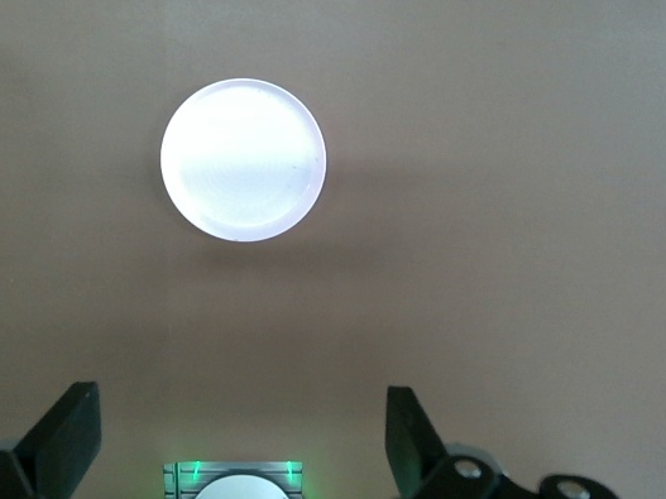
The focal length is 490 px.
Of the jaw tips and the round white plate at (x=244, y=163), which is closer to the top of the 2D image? The round white plate at (x=244, y=163) is nearer the top of the 2D image than the jaw tips.
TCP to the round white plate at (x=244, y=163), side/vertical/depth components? Go 26 mm left, 77 mm up and 414 mm forward.
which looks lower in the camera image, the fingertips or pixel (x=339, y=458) In the camera image, pixel (x=339, y=458) appears lower than the fingertips.
